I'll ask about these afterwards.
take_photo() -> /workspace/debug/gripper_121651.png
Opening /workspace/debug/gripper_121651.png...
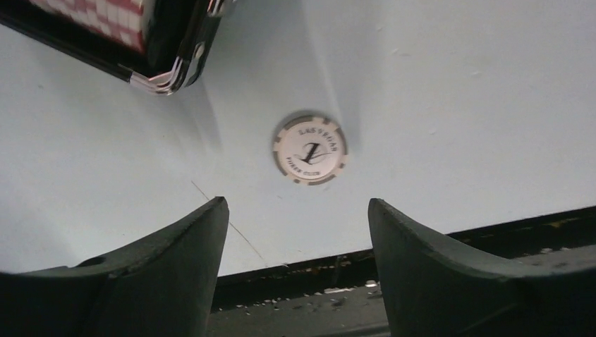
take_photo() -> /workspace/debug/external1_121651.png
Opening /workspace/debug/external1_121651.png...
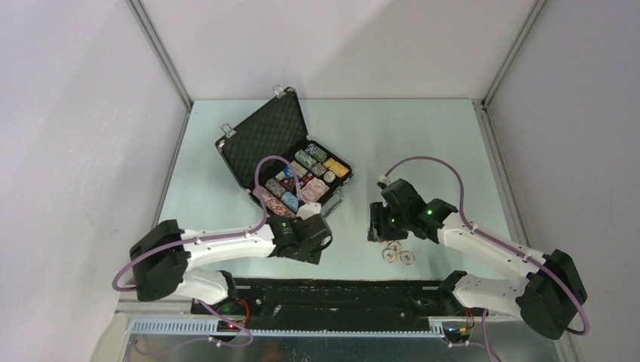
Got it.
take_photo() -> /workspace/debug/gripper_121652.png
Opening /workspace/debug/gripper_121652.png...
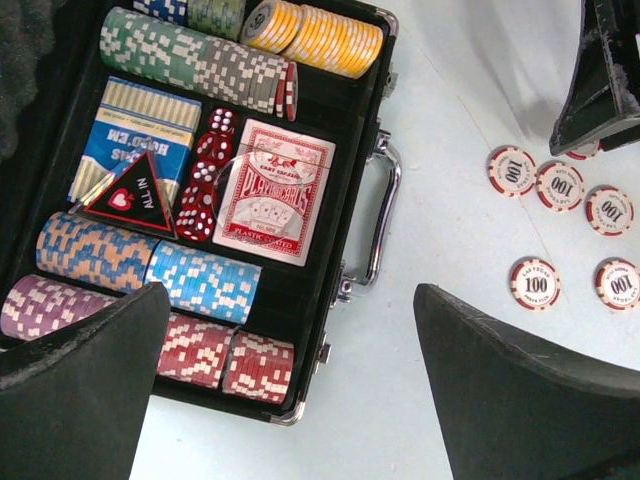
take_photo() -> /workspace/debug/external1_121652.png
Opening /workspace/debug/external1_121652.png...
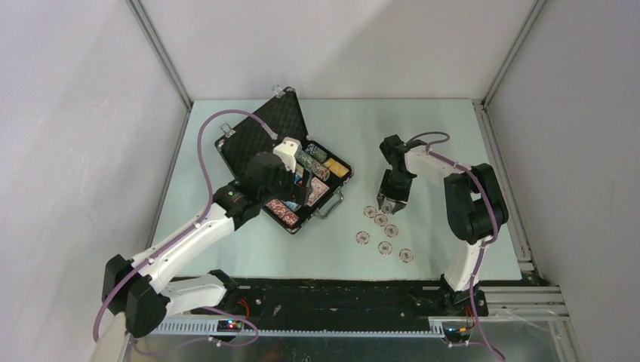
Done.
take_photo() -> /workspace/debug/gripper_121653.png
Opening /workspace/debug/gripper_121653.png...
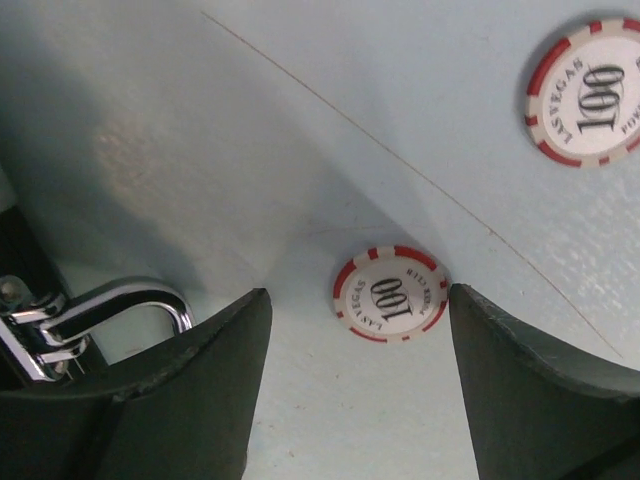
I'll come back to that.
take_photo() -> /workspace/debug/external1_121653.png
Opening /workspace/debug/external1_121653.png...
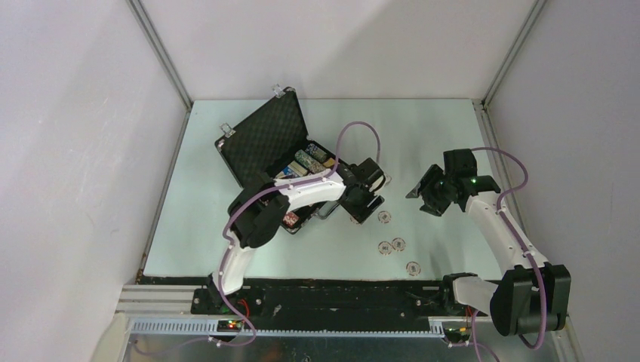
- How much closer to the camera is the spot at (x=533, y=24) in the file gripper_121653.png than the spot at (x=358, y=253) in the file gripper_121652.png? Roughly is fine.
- 0.22 m
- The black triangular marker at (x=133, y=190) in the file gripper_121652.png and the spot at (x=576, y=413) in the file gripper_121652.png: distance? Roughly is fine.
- 0.27 m
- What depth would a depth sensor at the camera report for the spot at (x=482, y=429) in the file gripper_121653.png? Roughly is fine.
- 0.10 m
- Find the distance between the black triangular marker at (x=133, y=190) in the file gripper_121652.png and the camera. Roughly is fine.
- 0.27 m
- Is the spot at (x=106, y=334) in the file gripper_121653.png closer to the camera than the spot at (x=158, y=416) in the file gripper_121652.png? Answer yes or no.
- Yes
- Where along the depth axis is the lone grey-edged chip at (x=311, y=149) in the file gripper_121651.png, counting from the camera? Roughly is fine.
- 0.17 m
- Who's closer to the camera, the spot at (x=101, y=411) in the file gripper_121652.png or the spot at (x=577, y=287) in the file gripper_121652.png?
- The spot at (x=101, y=411) in the file gripper_121652.png
